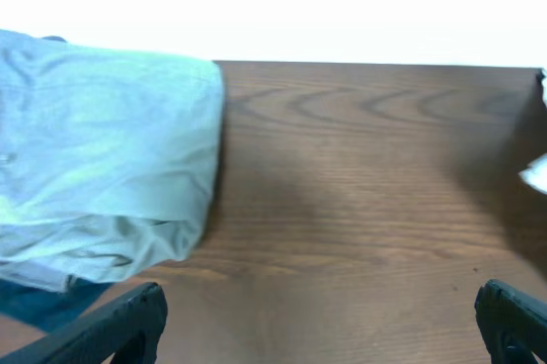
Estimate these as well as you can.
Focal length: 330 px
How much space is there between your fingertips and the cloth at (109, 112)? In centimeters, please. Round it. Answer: approx 35cm
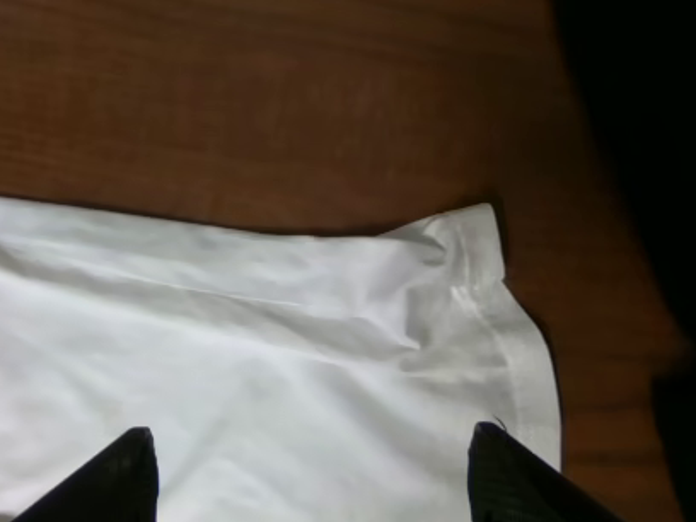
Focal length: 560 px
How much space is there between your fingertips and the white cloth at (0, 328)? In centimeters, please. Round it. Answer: approx 27cm
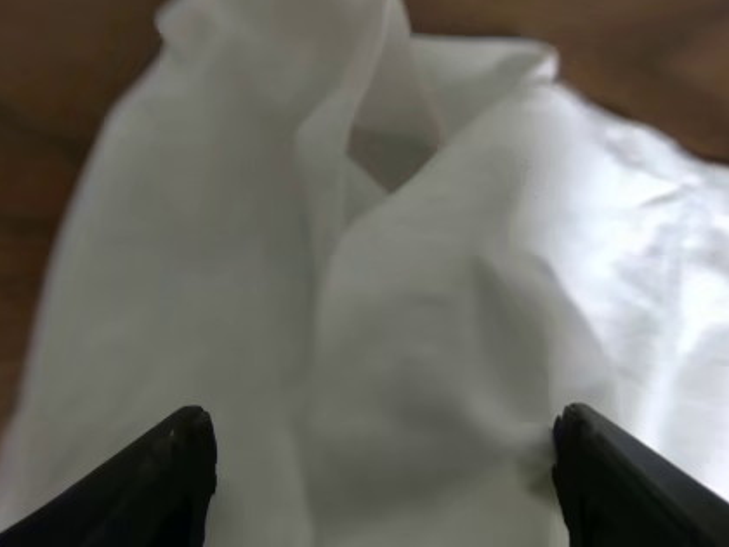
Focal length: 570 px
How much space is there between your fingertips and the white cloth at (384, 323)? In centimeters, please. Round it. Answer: approx 4cm
